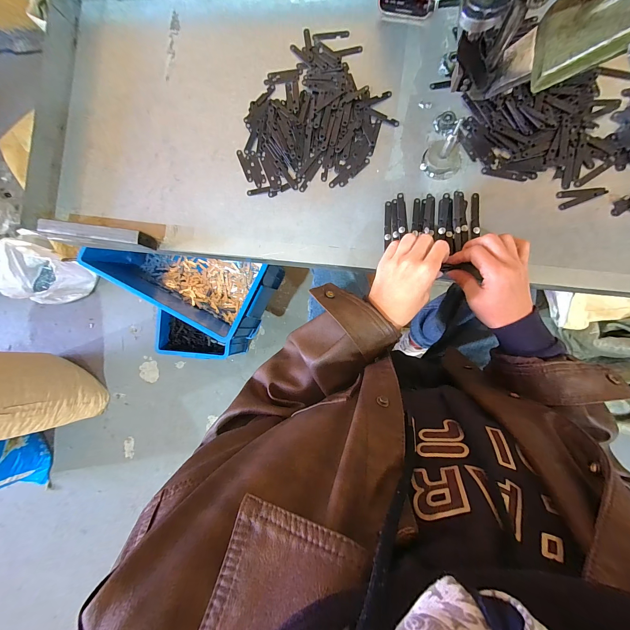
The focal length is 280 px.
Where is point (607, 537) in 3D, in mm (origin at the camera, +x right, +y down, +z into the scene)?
(155, 118, 147)

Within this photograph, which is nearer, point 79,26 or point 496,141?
point 496,141

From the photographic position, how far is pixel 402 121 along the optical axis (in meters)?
0.378

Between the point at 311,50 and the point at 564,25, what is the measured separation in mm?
330

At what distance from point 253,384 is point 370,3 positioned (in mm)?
559

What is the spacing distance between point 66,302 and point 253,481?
165.6 centimetres

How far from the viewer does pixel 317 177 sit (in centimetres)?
39.4

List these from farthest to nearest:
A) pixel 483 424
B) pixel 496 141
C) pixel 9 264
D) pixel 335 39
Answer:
pixel 9 264 → pixel 335 39 → pixel 496 141 → pixel 483 424

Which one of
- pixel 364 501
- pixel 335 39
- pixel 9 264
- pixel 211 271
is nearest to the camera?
pixel 364 501

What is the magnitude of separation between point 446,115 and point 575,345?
108.3 cm

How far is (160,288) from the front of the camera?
1.061 metres

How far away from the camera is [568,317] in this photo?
96.3 cm

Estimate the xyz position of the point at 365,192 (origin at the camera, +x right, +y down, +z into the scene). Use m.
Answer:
(0.069, -0.168, 0.382)

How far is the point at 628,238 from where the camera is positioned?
1.094 ft

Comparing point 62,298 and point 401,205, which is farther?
point 62,298

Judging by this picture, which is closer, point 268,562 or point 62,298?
point 268,562

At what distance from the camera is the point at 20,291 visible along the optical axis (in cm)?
135.8

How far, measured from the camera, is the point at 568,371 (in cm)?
28.5

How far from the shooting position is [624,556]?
0.140 m

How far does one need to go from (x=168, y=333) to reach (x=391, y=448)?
1.115 m

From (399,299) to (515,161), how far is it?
244 mm

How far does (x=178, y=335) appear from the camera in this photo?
1.122 m

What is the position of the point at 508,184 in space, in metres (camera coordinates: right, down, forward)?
(0.248, -0.167, 0.357)
